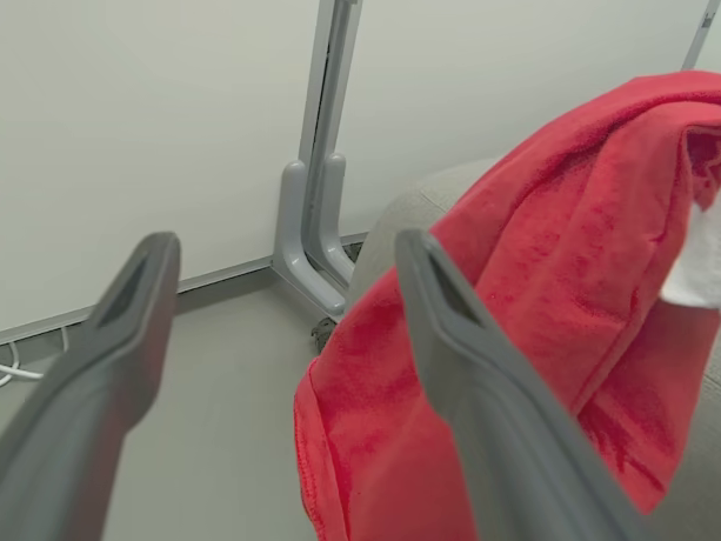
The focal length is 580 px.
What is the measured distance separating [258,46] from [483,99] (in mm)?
489

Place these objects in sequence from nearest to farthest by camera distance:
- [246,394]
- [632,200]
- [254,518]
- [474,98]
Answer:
[632,200] < [254,518] < [246,394] < [474,98]

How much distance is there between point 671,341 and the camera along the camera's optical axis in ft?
0.639

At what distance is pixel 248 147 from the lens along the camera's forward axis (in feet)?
2.519

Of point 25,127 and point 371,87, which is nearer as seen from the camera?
point 25,127

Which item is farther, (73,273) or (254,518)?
(73,273)

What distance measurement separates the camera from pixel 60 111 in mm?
576

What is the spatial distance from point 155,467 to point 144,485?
0.024m

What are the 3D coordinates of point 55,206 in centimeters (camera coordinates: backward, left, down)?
(-62.9, 35.0, -7.3)

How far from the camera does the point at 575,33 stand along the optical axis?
1082 millimetres

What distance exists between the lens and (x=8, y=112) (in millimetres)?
541

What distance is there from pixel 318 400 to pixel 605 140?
0.603 feet

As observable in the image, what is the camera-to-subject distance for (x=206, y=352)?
81.9 cm

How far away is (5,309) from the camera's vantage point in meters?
0.656

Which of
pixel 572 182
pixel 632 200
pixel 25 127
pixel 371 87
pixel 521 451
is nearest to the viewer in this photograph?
pixel 521 451

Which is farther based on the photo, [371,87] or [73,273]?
[371,87]

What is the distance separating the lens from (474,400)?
7.3 cm

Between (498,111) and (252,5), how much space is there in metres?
0.570

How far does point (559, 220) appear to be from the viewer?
183mm

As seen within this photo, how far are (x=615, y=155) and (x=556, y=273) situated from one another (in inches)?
1.48

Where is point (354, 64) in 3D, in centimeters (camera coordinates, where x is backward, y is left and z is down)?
(-81.3, 0.7, -30.1)

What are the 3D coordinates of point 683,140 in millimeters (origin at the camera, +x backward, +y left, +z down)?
(-158, -87, -35)

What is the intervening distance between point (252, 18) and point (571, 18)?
2.174 ft
